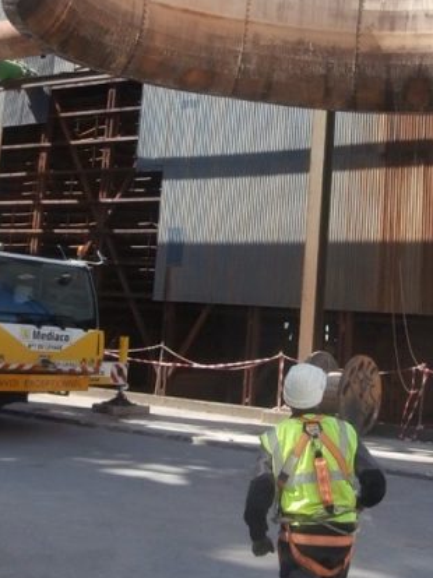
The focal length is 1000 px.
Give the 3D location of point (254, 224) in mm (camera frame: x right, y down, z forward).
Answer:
(832, -1419, 21586)

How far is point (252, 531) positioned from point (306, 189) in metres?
16.0

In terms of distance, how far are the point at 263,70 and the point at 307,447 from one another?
1166 cm

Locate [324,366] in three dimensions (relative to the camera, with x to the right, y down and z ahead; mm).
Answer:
(631, 441, 5904)

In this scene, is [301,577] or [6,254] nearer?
[301,577]

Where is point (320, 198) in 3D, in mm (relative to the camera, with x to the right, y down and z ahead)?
(1911, -1662, 18263)

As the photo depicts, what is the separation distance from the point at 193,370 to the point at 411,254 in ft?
24.9

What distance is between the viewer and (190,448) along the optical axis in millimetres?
15363

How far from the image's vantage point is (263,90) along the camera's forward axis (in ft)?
52.9

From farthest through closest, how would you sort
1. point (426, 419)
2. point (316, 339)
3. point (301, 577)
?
point (426, 419)
point (316, 339)
point (301, 577)

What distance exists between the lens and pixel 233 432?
17.4m

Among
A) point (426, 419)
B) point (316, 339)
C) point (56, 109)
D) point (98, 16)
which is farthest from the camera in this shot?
point (56, 109)

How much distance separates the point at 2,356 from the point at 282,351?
35.7 feet

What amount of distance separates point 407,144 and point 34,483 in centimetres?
1113

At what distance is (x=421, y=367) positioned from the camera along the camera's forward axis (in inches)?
699

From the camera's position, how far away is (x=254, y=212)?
21619mm

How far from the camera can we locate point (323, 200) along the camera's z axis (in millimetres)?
18281

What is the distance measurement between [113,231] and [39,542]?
17546 millimetres

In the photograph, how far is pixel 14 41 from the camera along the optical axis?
20.5 m

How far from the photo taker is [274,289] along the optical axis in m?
21.2

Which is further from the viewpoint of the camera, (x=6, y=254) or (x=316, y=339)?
(x=316, y=339)

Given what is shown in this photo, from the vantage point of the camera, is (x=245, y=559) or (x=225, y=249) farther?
(x=225, y=249)

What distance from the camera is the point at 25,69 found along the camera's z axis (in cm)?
2491
